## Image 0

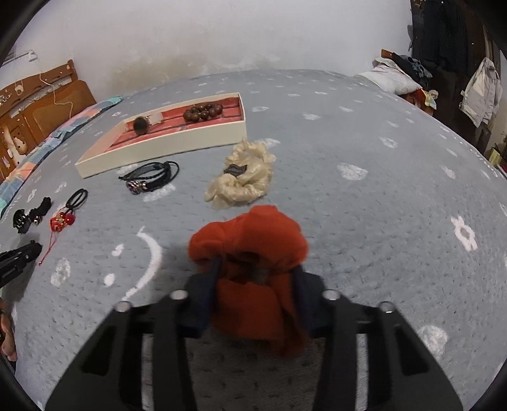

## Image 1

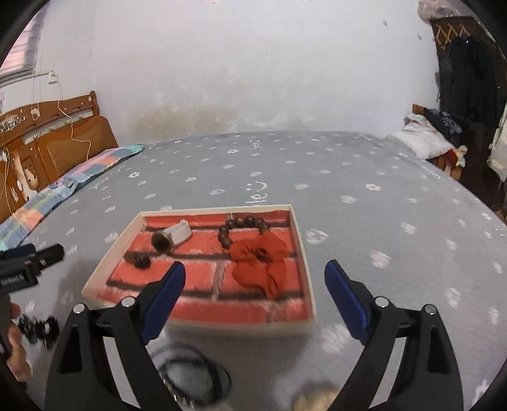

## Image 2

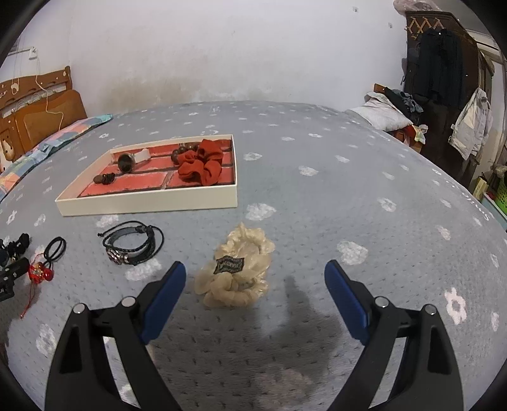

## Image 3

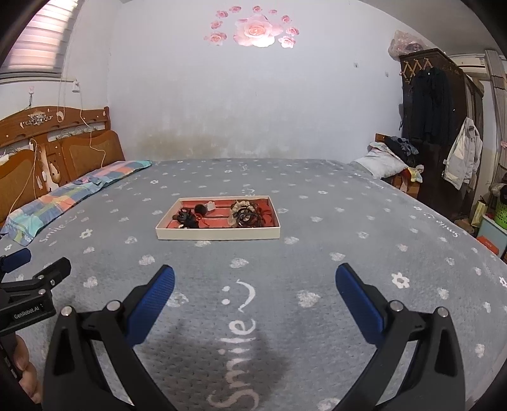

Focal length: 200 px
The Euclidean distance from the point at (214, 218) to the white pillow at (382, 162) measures 1.51 meters.
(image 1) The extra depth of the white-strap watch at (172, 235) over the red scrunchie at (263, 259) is 0.06 meters.
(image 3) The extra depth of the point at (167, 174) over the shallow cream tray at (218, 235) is 0.69 meters.
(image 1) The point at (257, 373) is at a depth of 0.15 meters.
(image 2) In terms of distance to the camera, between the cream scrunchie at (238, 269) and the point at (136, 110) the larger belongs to the point at (136, 110).
